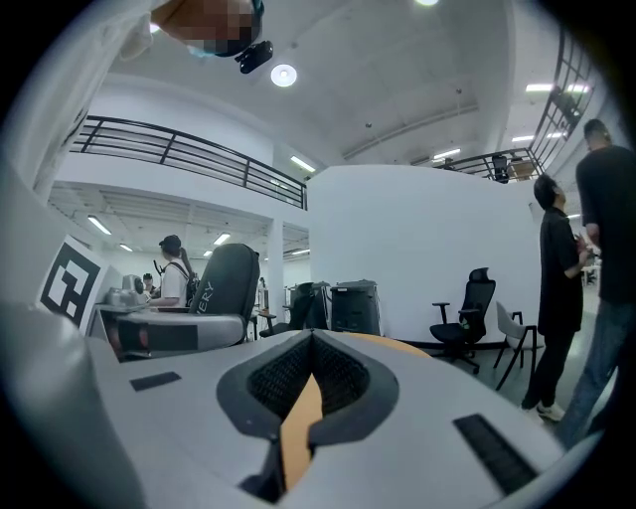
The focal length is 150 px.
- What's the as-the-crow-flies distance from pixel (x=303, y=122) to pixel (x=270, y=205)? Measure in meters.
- Estimated: 3.27 m.
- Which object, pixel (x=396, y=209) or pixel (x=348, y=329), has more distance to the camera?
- Looks like pixel (x=396, y=209).
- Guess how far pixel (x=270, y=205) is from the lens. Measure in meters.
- Roughly 2.63 m from the viewpoint.
